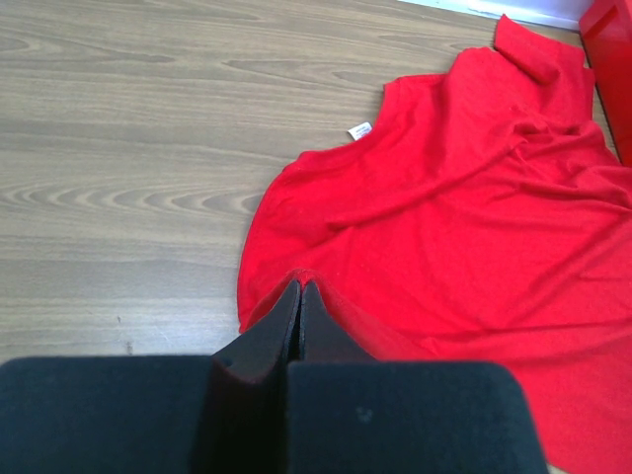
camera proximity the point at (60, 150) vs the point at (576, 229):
the point at (60, 150)
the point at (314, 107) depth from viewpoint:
42.0 cm
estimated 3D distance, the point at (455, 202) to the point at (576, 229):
15.2 cm
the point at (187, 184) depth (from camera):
36.1 cm
